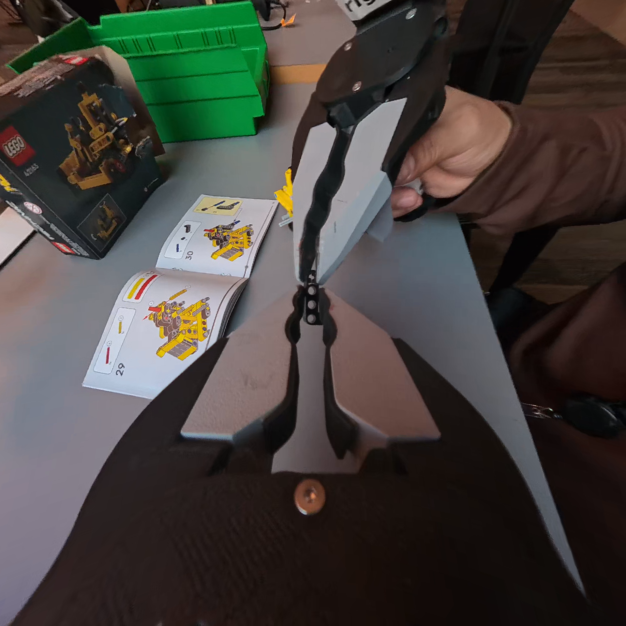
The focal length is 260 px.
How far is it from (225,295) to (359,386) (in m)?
0.174

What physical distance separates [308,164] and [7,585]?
0.298 m

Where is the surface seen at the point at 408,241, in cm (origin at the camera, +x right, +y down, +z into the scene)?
(9.8, -7.3, 26.9)

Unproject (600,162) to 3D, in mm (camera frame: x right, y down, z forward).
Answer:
(244, -128, 223)

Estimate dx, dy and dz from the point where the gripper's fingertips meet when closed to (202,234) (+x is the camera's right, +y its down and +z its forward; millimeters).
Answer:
(-117, -68, 127)

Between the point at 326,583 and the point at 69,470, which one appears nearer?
the point at 326,583

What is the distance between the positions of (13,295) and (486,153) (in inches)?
17.28

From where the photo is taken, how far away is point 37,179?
0.212 meters

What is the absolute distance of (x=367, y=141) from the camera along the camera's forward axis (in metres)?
0.139

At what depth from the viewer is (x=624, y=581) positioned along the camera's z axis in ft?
0.515

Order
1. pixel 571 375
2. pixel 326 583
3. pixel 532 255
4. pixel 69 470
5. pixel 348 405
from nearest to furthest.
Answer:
pixel 326 583
pixel 348 405
pixel 69 470
pixel 571 375
pixel 532 255

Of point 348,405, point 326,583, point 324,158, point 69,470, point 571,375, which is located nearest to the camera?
point 326,583

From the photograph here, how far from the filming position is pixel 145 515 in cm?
4.7

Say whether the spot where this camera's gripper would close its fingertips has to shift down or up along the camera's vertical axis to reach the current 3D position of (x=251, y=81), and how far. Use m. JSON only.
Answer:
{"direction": "up", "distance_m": 0.282}

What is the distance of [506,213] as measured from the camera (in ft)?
0.797

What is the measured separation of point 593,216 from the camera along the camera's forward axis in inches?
10.54

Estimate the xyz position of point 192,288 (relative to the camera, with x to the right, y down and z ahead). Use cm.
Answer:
(-10.6, -2.2, 23.0)

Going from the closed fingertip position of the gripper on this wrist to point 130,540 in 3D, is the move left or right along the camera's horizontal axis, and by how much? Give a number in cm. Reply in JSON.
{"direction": "left", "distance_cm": 3.1}

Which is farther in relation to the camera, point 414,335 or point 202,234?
point 202,234

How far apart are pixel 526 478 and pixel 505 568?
167mm

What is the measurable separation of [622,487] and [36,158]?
47.6 cm

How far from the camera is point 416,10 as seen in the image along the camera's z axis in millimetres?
140

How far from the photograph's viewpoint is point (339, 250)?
0.462 ft

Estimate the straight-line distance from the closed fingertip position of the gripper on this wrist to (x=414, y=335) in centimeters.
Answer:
10.8

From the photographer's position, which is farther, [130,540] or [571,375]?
[571,375]

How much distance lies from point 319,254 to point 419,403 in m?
0.094

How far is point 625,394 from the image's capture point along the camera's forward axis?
0.619 feet
